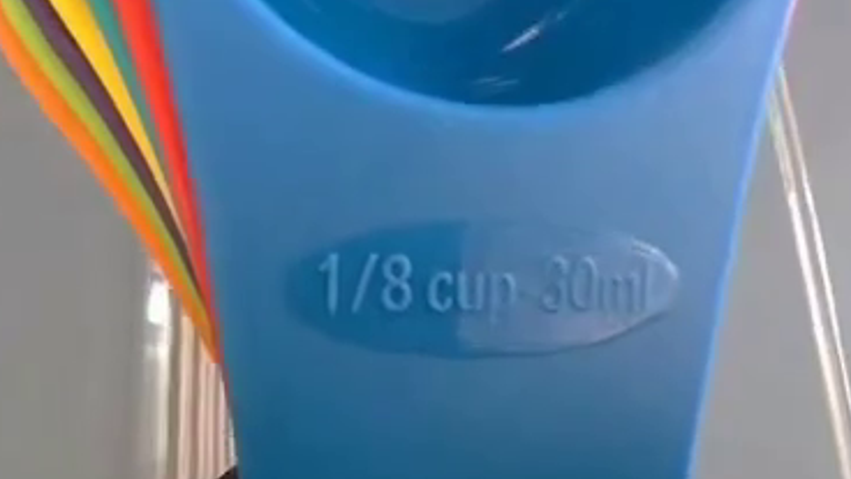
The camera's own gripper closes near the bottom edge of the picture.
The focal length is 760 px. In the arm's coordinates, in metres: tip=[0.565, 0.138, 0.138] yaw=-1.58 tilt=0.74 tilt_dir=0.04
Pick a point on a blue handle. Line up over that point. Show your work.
Blue handle: pixel (486, 382)
Going straight down, the gripper lands at: (444, 467)
Offset right in the image ≈ 0.001 m
Offset up in the image ≈ -0.005 m (measured in the arm's xy plane; from this camera angle, the point appears above the landing spot)
Image right, in the arm's axes = (cos(yaw), sin(yaw)) = (cos(-1.58), sin(-1.58)) = (-0.009, -1.000)
Image up, in the arm's axes = (-sin(yaw), cos(yaw)) = (1.000, -0.009)
Move = offset right × image right + offset up × image up = 0.001 × (-0.009, -1.000) + (-0.005) × (1.000, -0.009) = (-0.005, -0.001) m
Goal = tip + move = (0.565, 0.138) + (-0.005, -0.001) = (0.560, 0.137) m
Distance to move = √((-0.005)² + (-0.001)²) = 0.005 m
Lined up before the move (within 0.02 m)? 0.005 < 0.02, so yes
